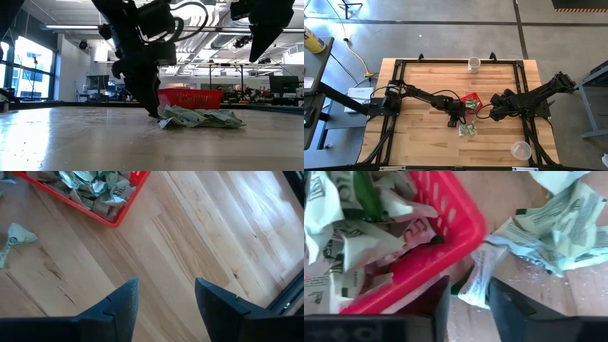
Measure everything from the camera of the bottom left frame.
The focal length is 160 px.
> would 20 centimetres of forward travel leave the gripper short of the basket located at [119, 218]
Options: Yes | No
No
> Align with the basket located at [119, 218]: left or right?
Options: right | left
left
